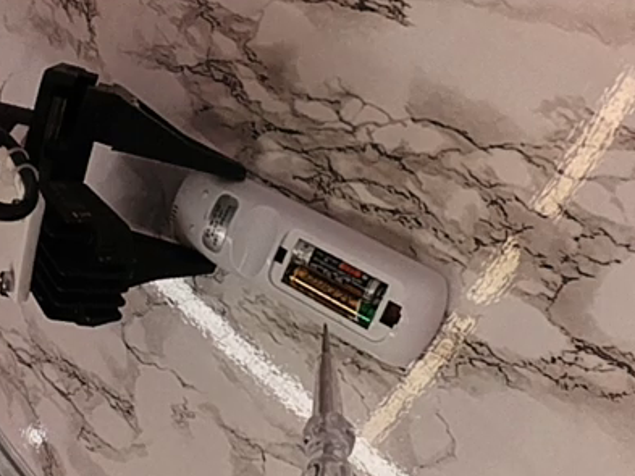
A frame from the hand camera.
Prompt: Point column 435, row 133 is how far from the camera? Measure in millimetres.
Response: 242 mm

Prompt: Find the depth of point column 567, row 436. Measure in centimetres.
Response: 21.9 cm

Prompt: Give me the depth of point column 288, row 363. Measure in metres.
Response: 0.269 m

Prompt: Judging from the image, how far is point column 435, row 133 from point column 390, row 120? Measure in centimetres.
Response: 2.2 cm

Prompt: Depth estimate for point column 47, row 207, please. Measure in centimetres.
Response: 15.6 cm

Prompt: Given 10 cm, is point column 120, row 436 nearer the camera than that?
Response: no

